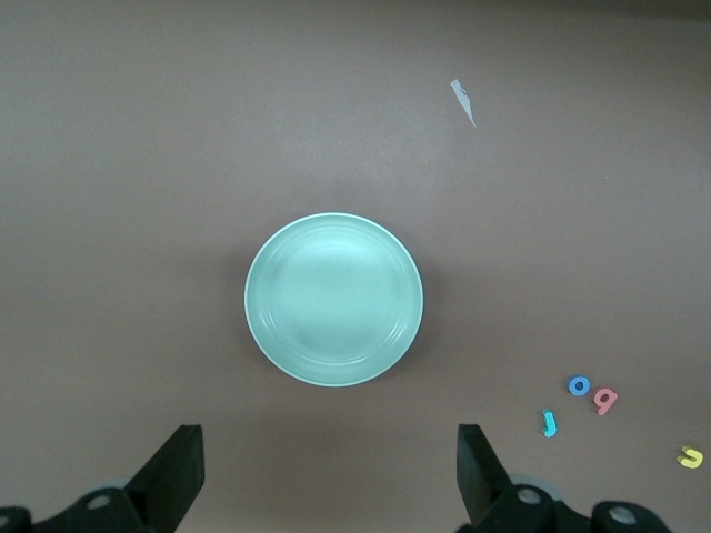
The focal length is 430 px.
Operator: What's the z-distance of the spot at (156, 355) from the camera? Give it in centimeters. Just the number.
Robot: 51.4
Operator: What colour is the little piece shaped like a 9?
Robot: Pink
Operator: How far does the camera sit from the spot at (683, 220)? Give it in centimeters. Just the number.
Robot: 49.2
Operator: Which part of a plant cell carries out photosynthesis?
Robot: The chloroplast
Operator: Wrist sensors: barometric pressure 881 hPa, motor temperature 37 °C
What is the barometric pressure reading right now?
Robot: The barometric pressure reads 881 hPa.
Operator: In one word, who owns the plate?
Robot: Unknown
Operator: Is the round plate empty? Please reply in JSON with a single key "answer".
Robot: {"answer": "yes"}
